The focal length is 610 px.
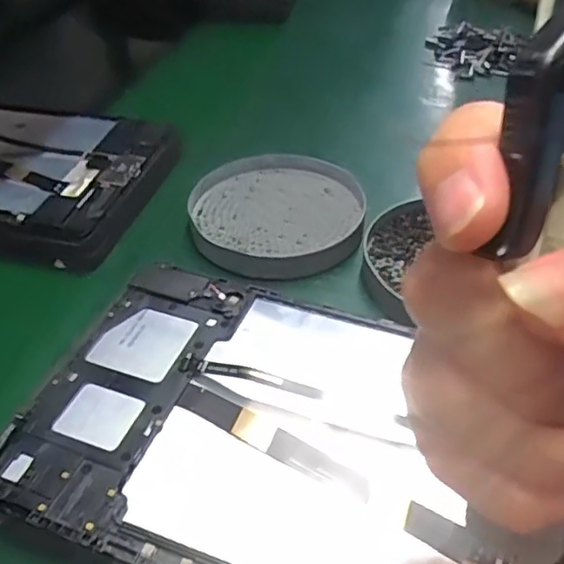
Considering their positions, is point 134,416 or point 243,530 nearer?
point 243,530

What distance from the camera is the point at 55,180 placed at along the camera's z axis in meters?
0.437

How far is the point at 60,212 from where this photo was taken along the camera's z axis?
1.310ft

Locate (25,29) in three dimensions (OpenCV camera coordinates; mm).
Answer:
(-603, -595, 1452)

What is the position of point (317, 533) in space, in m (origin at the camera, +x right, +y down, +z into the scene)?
(0.013, 0.095, 0.231)

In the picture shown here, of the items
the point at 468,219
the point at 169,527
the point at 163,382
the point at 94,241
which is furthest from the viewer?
the point at 94,241

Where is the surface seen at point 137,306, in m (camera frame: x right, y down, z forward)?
(-0.076, 0.013, 0.323)

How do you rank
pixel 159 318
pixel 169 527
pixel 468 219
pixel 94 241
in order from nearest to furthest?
pixel 468 219, pixel 169 527, pixel 159 318, pixel 94 241

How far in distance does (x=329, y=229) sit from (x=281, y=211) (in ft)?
0.125

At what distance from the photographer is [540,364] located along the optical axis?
126 millimetres

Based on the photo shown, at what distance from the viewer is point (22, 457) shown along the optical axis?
10.13 inches

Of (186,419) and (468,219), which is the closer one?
(468,219)

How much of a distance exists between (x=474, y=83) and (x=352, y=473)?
0.447 meters

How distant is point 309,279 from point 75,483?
18.2 cm

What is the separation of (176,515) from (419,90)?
47.3 centimetres

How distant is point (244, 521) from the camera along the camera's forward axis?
0.236 metres

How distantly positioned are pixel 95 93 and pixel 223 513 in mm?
1522

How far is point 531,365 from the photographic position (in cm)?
12.7

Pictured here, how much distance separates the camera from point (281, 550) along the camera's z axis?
0.746 ft

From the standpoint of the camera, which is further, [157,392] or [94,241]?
[94,241]

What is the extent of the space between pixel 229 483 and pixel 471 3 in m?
0.713

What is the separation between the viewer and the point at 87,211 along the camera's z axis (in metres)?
0.406

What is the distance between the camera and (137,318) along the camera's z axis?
12.49 inches
